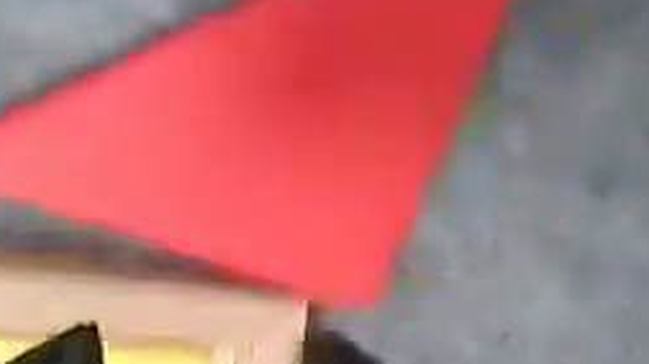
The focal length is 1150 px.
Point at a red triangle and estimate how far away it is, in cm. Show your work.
Position in the image: (268, 139)
Opposite edges: (239, 1), (381, 294)
Span in pixels = √((381 − 239)² + (294 − 1)²) = 326 px
Real span ≈ 4.7 cm
Distance = focal length × real span / span in pixels = 1150 × 4.7 / 326 = 16.6 cm
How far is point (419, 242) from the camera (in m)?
0.173
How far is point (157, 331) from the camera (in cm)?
16.9
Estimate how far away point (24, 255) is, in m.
0.175
